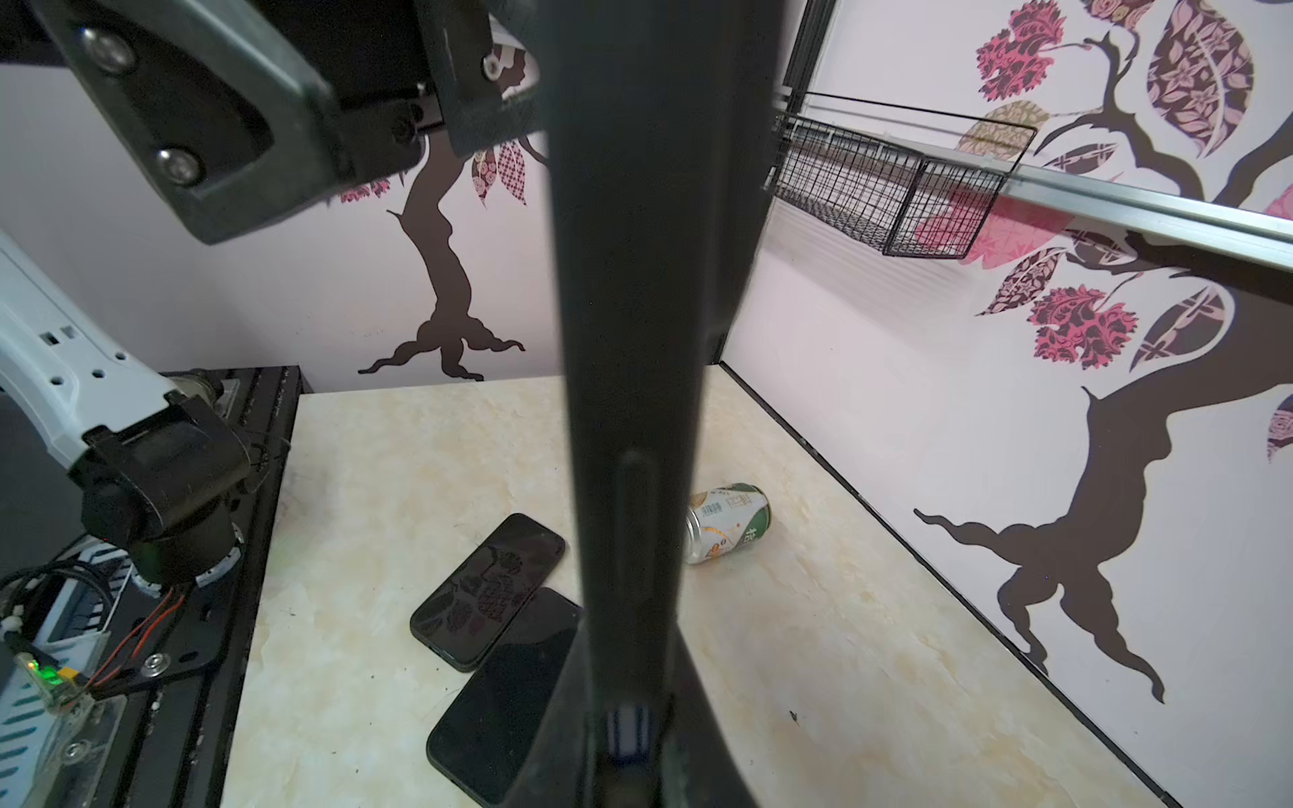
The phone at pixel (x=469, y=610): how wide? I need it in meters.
Maybe 0.070 meters.
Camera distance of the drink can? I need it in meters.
It's about 0.494 meters away.
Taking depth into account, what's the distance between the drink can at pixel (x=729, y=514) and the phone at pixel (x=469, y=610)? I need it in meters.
About 0.274 meters.
